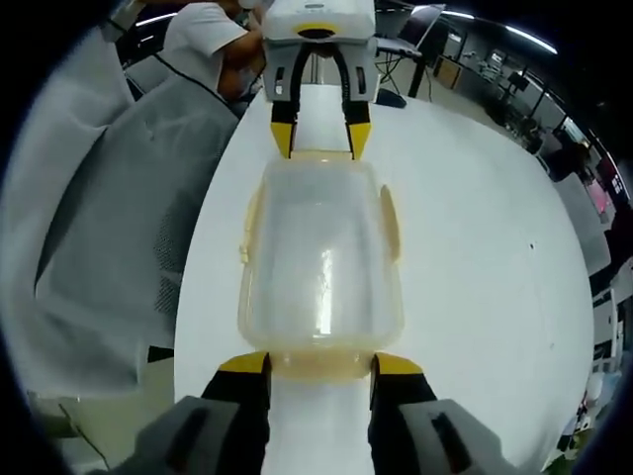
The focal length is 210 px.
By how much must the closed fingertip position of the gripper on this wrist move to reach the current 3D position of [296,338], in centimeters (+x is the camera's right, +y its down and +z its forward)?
(-3.0, 2.1, 4.2)

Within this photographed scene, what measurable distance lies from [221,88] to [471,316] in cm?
93.3

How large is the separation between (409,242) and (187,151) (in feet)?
1.212

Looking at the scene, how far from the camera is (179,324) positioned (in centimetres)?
18.8

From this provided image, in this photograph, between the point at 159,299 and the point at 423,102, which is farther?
the point at 423,102

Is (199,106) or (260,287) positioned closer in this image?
(260,287)

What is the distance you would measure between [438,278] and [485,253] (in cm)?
11.0

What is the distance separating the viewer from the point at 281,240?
0.688ft

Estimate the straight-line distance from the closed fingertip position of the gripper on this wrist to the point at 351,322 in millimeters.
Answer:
52

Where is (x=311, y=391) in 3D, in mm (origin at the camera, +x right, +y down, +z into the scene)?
(-6, 135, 169)

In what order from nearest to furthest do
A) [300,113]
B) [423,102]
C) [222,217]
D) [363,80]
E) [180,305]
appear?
[363,80] → [180,305] → [222,217] → [300,113] → [423,102]

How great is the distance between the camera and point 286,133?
17.9 cm

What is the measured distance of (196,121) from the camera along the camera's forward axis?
27.8 centimetres

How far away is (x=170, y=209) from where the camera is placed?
0.241 metres

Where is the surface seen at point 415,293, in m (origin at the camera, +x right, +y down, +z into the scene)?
(0.111, 0.047, 0.214)

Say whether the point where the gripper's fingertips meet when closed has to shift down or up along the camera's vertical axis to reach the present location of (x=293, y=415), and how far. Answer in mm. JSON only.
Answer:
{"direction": "down", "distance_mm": 105}

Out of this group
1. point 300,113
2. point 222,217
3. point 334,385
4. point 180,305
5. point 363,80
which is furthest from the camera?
point 300,113

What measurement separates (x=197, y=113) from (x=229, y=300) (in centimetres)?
34.4

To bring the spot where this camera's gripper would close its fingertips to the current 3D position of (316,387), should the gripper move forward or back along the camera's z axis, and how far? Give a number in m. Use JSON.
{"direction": "forward", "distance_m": 0.044}

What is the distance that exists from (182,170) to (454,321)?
1.442 feet

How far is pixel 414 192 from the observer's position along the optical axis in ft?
0.906

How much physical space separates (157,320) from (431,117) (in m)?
0.688

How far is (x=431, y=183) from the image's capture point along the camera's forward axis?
288mm

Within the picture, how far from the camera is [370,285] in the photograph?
0.191m

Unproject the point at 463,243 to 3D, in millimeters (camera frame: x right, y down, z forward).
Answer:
(207, -11, 244)

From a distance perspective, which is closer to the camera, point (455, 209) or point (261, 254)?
point (261, 254)

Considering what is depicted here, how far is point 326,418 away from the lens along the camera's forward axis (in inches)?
6.18
